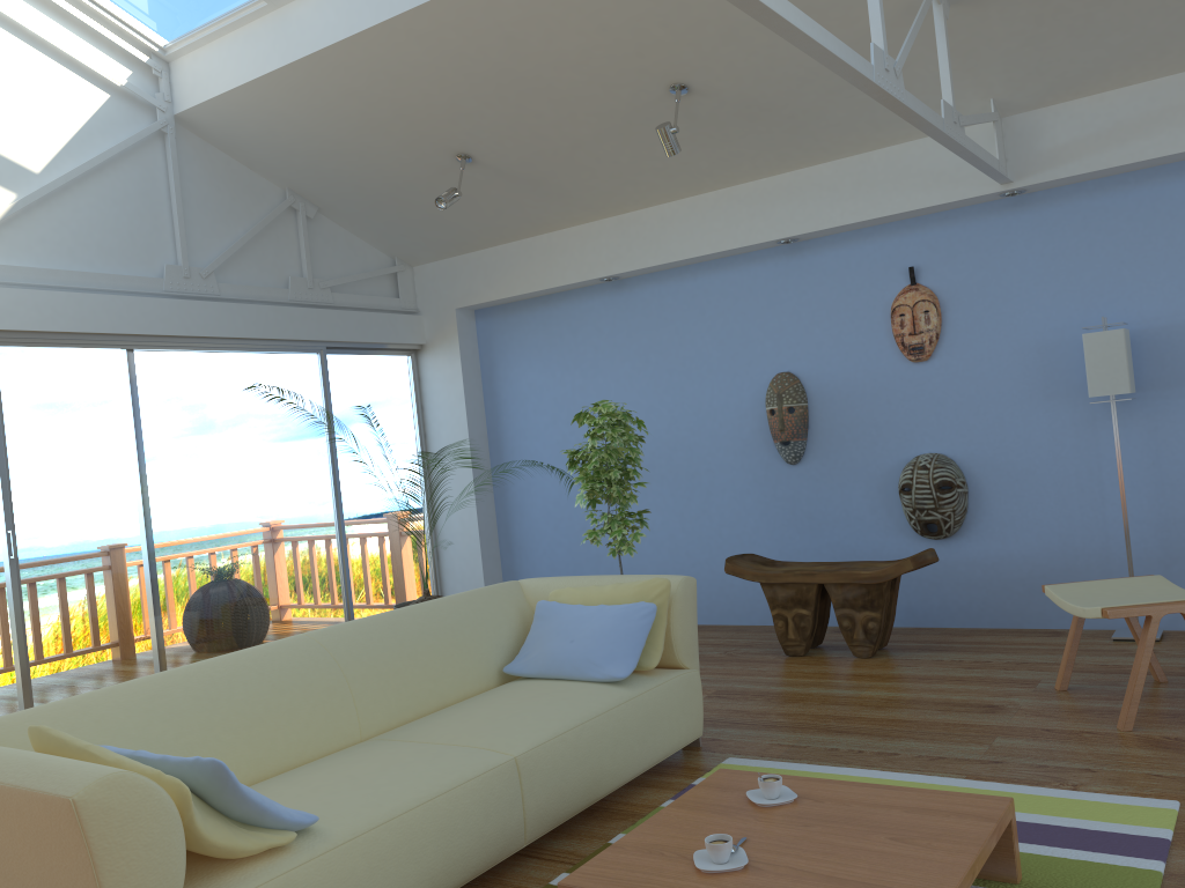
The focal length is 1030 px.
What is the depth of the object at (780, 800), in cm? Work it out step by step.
Edge pixels: (748, 799), (796, 793)
Real size ≈ 12.4 cm
Size in pixels = √((796 - 748)² + (799 - 793)²) = 48 px
Depth = focal length · real size / size in pixels = 1030 · 12.4 / 48 = 266.1 cm
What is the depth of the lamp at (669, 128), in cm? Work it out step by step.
Edge pixels: (676, 84), (668, 158)
Real size ≈ 36.5 cm
Size in pixels = √((676 - 668)² + (158 - 84)²) = 74 px
Depth = focal length · real size / size in pixels = 1030 · 36.5 / 74 = 508.0 cm
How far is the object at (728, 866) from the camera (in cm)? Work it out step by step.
Edge pixels: (693, 861), (748, 860)
Real size ≈ 12.3 cm
Size in pixels = √((748 - 693)² + (861 - 860)²) = 55 px
Depth = focal length · real size / size in pixels = 1030 · 12.3 / 55 = 230.3 cm
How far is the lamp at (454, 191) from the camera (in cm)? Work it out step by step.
Edge pixels: (469, 155), (441, 210)
Real size ≈ 35.1 cm
Size in pixels = √((469 - 441)² + (210 - 155)²) = 62 px
Depth = focal length · real size / size in pixels = 1030 · 35.1 / 62 = 583.1 cm
